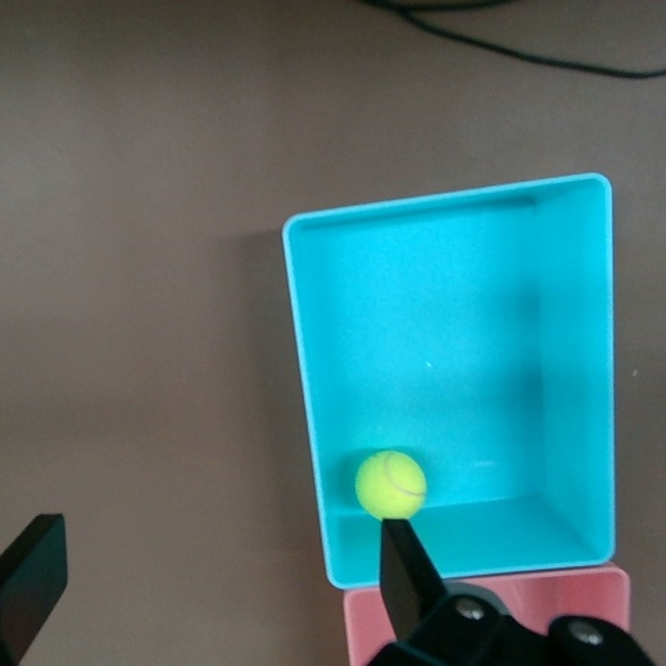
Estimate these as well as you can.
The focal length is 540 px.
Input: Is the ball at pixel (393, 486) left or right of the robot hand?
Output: right
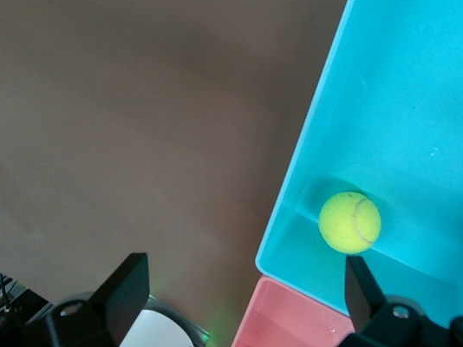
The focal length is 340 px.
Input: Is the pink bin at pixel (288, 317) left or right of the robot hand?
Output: right
